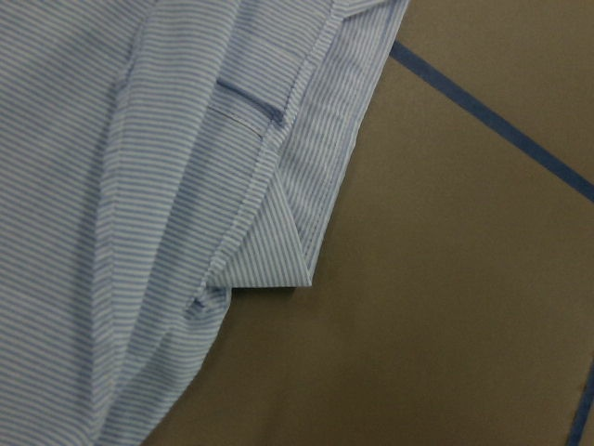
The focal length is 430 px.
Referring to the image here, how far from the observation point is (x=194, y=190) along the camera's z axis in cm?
18.7

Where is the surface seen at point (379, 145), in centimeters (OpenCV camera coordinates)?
(4.3, -4.0, 22.6)

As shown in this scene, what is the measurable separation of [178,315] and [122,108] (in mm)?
90

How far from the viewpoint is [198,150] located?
189 millimetres

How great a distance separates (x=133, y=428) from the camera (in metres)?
0.179

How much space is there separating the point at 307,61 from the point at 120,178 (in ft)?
0.337

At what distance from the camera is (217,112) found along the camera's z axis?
7.64 inches

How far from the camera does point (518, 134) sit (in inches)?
10.13

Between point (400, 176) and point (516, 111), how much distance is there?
3.60 inches

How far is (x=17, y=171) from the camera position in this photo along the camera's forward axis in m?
0.166

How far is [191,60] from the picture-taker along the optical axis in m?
0.185

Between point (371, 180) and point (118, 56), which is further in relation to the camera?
point (371, 180)

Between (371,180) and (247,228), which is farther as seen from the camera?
(371,180)

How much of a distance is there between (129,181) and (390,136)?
0.133 m

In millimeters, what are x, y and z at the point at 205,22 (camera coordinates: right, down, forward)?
(-41, -87, 189)

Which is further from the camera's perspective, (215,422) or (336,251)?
(336,251)

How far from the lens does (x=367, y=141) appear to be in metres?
0.224

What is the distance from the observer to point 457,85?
0.243 m

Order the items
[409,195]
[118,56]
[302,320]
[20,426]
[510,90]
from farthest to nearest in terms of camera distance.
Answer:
1. [510,90]
2. [409,195]
3. [302,320]
4. [118,56]
5. [20,426]

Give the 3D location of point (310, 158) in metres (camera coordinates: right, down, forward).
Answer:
(0.006, -0.031, 0.208)

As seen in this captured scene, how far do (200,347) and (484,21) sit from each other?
0.786ft

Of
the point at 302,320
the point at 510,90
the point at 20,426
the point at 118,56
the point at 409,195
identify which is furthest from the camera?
the point at 510,90

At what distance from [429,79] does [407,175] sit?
5.5 centimetres
